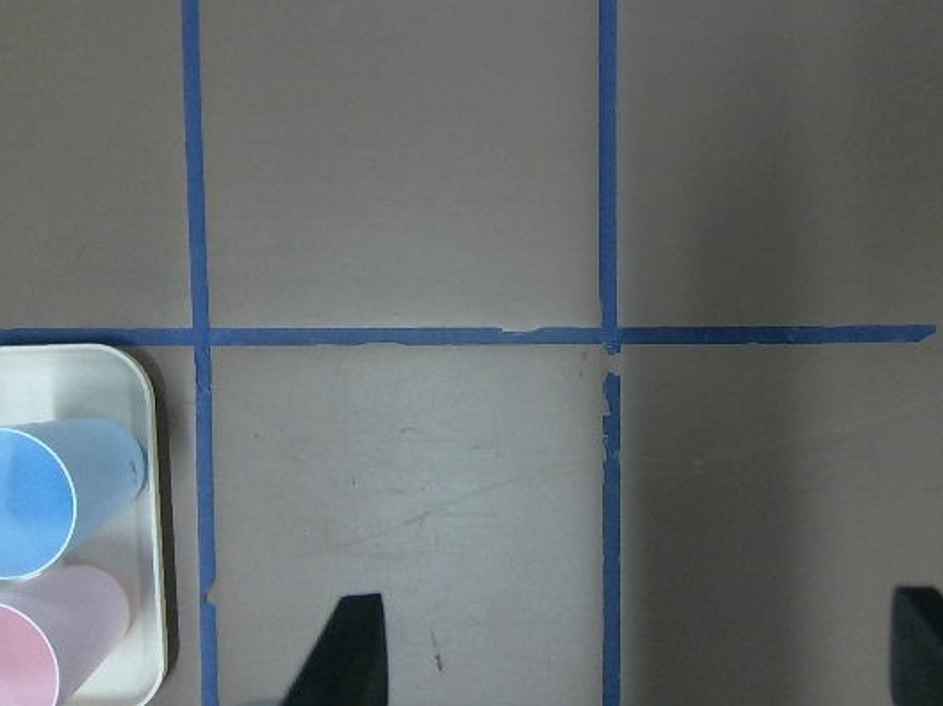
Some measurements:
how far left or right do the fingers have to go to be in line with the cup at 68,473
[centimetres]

Left by 26.7cm

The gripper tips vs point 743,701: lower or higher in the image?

Higher

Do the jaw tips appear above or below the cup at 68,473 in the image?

Below

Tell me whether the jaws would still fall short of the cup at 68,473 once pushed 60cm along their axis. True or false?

False

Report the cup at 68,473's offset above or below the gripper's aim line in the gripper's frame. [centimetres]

Down by 5.1cm

